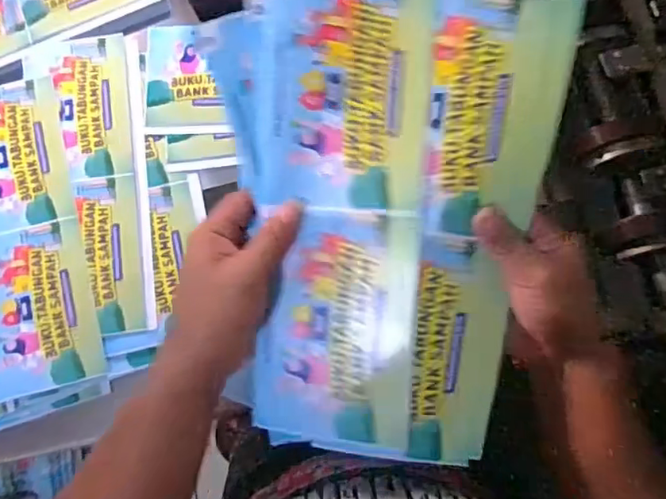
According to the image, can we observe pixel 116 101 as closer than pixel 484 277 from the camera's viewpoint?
No

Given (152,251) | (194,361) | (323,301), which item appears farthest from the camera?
(152,251)

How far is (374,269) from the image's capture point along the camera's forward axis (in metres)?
0.368

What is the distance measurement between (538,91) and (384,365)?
19.8 cm

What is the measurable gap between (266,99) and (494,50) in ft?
0.483

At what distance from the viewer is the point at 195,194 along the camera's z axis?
567 mm

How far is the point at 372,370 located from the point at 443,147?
5.94 inches

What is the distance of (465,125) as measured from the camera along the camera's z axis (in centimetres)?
35.6

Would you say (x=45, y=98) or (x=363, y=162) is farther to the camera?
(x=45, y=98)

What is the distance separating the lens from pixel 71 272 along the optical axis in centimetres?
52.6

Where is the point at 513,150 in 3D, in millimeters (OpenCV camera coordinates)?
(113, -62, 357)

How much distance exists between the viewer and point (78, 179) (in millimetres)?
551

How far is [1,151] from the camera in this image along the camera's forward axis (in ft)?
1.787

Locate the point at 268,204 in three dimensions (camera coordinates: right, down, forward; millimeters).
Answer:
(-43, -30, 378)

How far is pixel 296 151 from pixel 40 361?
323mm

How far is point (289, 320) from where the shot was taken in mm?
385

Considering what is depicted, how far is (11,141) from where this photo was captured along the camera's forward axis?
548mm

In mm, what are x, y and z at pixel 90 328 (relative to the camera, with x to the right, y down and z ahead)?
(-222, 72, 517)

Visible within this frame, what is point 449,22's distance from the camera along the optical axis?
35.2 centimetres

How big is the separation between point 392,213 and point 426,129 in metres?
0.057

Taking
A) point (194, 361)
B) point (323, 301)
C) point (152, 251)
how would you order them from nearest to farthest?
point (194, 361) < point (323, 301) < point (152, 251)

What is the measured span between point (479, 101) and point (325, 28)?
10.9cm
